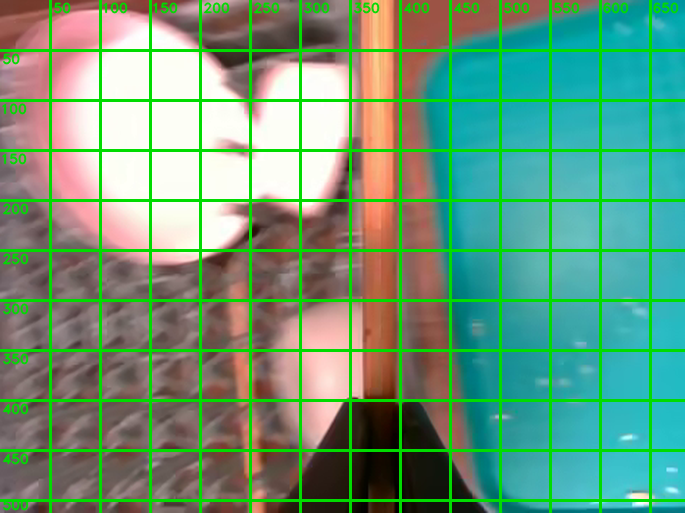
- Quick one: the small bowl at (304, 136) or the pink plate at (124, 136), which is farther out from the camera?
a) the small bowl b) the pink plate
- b)
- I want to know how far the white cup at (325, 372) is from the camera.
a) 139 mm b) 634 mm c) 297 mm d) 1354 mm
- c)
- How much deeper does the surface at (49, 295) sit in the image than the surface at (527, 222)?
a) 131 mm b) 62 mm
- a)
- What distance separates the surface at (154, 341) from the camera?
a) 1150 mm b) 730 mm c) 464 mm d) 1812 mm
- c)
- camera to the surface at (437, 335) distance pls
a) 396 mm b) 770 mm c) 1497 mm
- a)
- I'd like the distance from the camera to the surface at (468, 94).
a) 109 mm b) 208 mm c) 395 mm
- c)
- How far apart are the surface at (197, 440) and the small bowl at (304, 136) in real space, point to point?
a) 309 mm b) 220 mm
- a)
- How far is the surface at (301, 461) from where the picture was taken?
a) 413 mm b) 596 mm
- a)
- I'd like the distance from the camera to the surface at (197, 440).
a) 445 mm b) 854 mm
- a)
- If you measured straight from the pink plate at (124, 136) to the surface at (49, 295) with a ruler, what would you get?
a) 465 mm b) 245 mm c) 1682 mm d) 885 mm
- b)
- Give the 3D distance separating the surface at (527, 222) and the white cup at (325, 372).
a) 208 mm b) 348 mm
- a)
